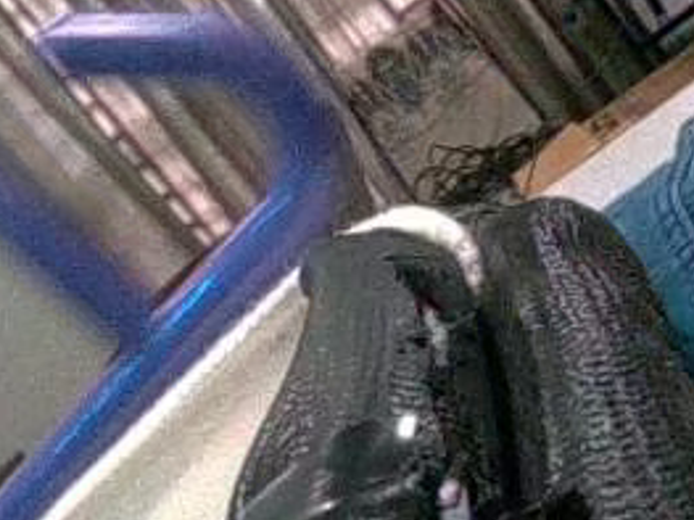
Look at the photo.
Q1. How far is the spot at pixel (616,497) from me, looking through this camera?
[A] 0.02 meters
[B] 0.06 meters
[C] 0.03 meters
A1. [B]

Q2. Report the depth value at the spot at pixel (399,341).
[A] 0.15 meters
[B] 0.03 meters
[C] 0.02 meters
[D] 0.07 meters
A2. [D]

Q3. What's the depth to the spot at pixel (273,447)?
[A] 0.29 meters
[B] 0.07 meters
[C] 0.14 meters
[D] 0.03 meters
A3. [B]

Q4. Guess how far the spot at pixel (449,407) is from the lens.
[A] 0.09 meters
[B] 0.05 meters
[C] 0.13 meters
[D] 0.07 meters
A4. [D]

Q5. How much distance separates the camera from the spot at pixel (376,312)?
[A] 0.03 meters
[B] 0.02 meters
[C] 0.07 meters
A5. [C]

